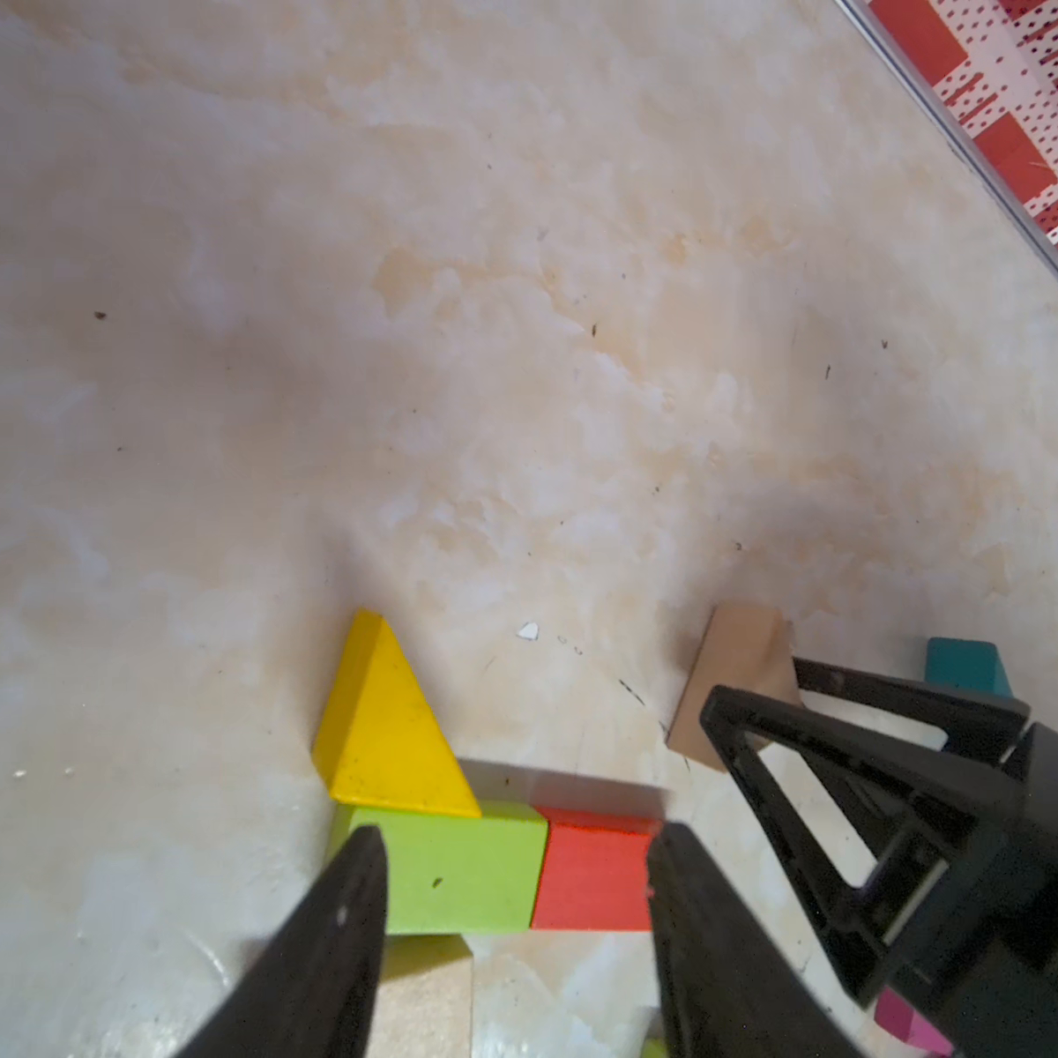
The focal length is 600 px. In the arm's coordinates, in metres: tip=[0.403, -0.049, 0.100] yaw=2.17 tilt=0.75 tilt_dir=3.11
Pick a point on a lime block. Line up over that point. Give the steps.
Lime block: at (457, 868)
Going straight down, the gripper lands at: (404, 767)
Gap right in the image ≈ 0.021 m
Gap up in the image ≈ -0.031 m
Image right, in the arm's axes = (cos(yaw), sin(yaw)) = (cos(2.17), sin(2.17)) = (-0.564, 0.826)
Image up, in the arm's axes = (-sin(yaw), cos(yaw)) = (-0.826, -0.564)
Move = gap right * image right + gap up * image up = 0.021 * (-0.564, 0.826) + (-0.031) * (-0.826, -0.564) = (0.014, 0.035) m
Goal = tip + move = (0.403, -0.049) + (0.014, 0.035) = (0.417, -0.014) m
Length of the move = sqrt(0.014^2 + 0.035^2) = 0.038 m
Lined up before moving (within 0.02 m)? 0.038 >= 0.02, so no
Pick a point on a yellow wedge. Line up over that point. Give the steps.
Yellow wedge: at (393, 726)
Going straight down, the gripper lands at: (404, 767)
Gap right in the image ≈ -0.003 m
Gap up in the image ≈ 0.009 m
Image right, in the arm's axes = (cos(yaw), sin(yaw)) = (cos(2.17), sin(2.17)) = (-0.564, 0.826)
Image up, in the arm's axes = (-sin(yaw), cos(yaw)) = (-0.826, -0.564)
Move = gap right * image right + gap up * image up = -0.003 * (-0.564, 0.826) + 0.009 * (-0.826, -0.564) = (-0.006, -0.008) m
Goal = tip + move = (0.403, -0.049) + (-0.006, -0.008) = (0.397, -0.057) m
Length of the move = sqrt((-0.006)^2 + (-0.008)^2) = 0.010 m
Lined up before moving (within 0.02 m)? 0.010 < 0.02, so yes
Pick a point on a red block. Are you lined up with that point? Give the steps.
Red block: at (592, 876)
Going straight down, the gripper lands at: (404, 767)
Gap right in the image ≈ 0.066 m
Gap up in the image ≈ -0.043 m
Image right, in the arm's axes = (cos(yaw), sin(yaw)) = (cos(2.17), sin(2.17)) = (-0.564, 0.826)
Image up, in the arm's axes = (-sin(yaw), cos(yaw)) = (-0.826, -0.564)
Move = gap right * image right + gap up * image up = 0.066 * (-0.564, 0.826) + (-0.043) * (-0.826, -0.564) = (-0.002, 0.079) m
Goal = tip + move = (0.403, -0.049) + (-0.002, 0.079) = (0.401, 0.030) m
Length of the move = sqrt((-0.002)^2 + 0.079^2) = 0.079 m
Lined up (within 0.02 m)? 0.079 >= 0.02, so no
